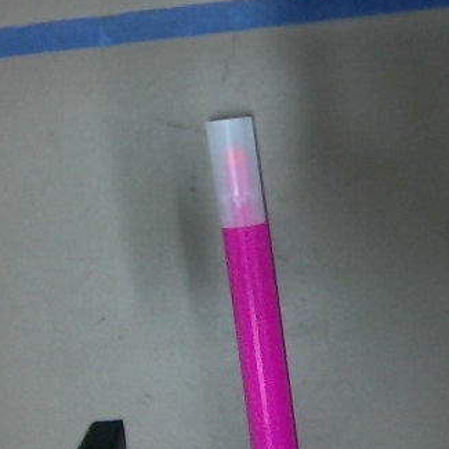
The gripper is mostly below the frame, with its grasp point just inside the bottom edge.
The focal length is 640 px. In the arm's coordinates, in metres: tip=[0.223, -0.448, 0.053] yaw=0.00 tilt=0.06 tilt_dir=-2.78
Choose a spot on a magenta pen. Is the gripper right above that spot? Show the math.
Magenta pen: at (260, 352)
Where the gripper would land: (314, 356)
Gap right in the picture ≈ -0.017 m
Gap up in the picture ≈ 0.004 m
Picture right, in the arm's axes = (cos(yaw), sin(yaw)) = (cos(0.00), sin(0.00)) = (1.000, 0.000)
Picture up, in the arm's axes = (-sin(yaw), cos(yaw)) = (0.000, 1.000)
Move = gap right * picture right + gap up * picture up = -0.017 * (1.000, 0.000) + 0.004 * (0.000, 1.000) = (-0.017, 0.004) m
Target = tip + move = (0.223, -0.448) + (-0.017, 0.004) = (0.206, -0.444) m
Length of the move = sqrt((-0.017)^2 + 0.004^2) = 0.017 m
Lined up (within 0.02 m)? 0.017 < 0.02, so yes
